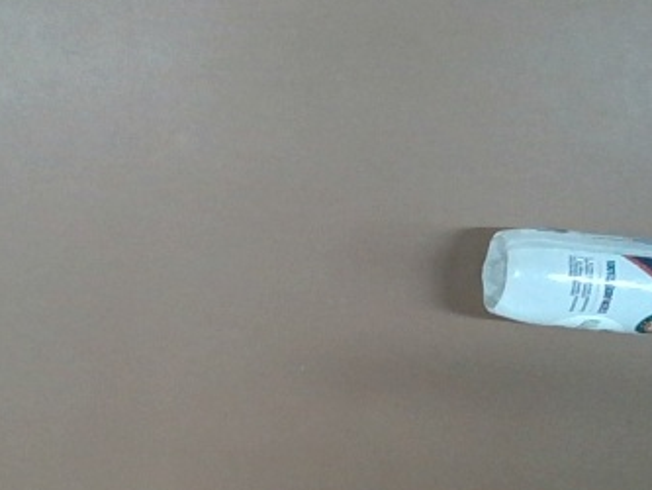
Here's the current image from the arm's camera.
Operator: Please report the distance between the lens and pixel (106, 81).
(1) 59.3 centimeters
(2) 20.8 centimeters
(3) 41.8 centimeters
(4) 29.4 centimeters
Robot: 1
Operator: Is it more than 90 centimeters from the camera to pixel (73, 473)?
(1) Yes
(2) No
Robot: 2
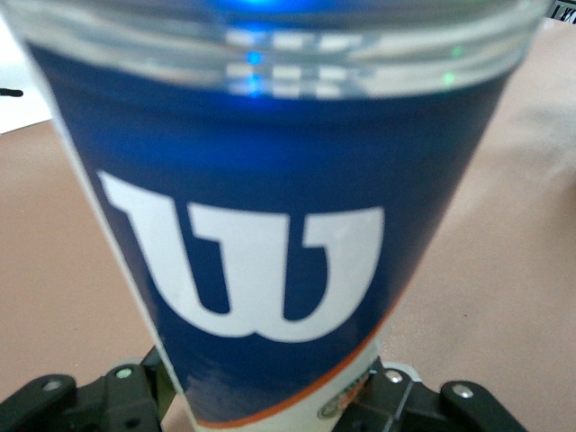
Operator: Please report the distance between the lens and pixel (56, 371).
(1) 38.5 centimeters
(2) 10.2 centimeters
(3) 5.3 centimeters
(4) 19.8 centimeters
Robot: 4
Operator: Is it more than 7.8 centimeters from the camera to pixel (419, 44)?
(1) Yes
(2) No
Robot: 1
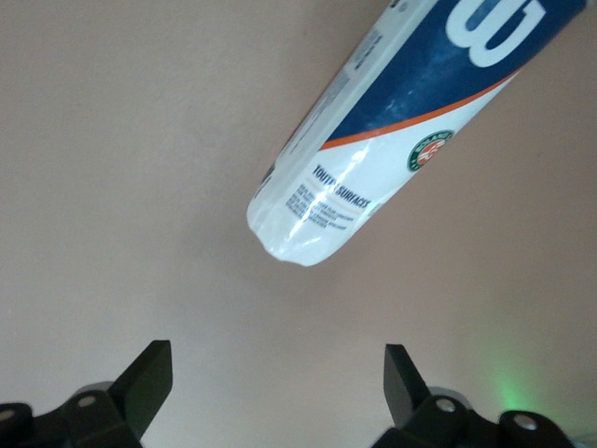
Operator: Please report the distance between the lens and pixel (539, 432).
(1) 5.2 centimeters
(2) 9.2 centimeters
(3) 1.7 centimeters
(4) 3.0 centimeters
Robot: 2
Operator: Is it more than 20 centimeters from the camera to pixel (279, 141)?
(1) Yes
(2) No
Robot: 1
